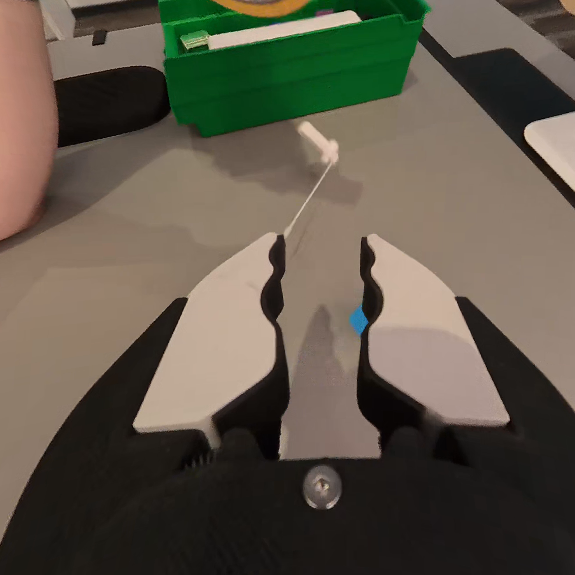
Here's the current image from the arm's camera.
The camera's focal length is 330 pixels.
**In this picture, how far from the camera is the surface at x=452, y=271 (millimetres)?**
282 mm, roughly.

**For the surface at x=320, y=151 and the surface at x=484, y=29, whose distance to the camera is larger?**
The surface at x=484, y=29 is more distant.

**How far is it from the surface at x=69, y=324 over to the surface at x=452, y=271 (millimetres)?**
roughly 336 mm

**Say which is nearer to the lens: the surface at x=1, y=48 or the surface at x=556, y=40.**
That's the surface at x=1, y=48.

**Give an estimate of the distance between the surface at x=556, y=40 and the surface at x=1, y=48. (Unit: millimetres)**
Roughly 2534 mm in a straight line.

